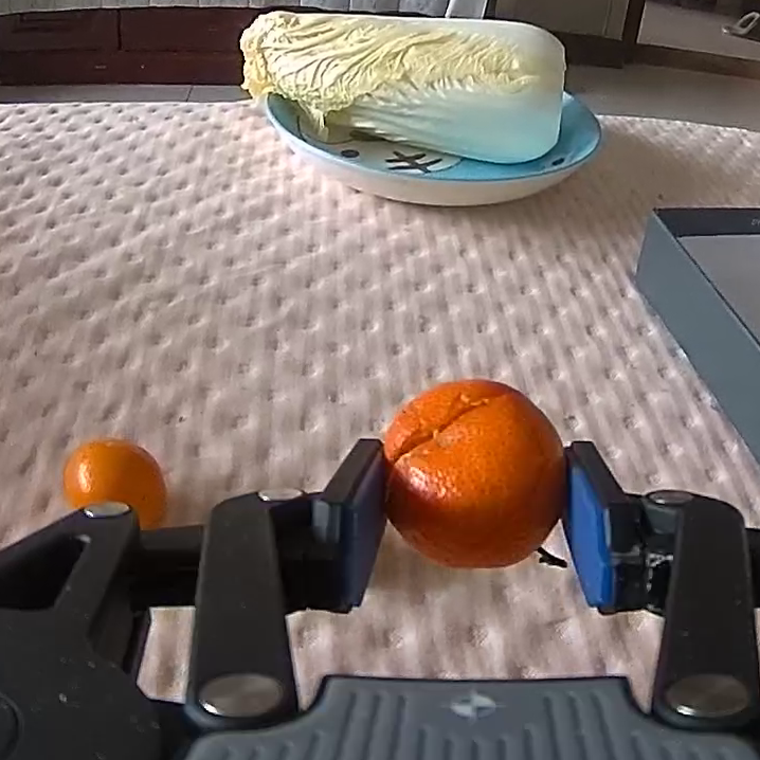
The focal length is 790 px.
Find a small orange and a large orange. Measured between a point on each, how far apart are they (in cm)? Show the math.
Small orange: pixel (105, 469), depth ≈ 21.7 cm
Large orange: pixel (475, 492), depth ≈ 13.0 cm
Offset in the image plane ≈ 11.5 cm
Depth offset = 21.7 - 13.0 = 8.7 cm
Distance = sqrt(offset in the image plane^2 + depth offset^2) = sqrt(11.5^2 + 8.7^2) = 14.4 cm
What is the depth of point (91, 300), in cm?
32.2
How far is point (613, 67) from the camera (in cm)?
231.4
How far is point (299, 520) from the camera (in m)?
0.10
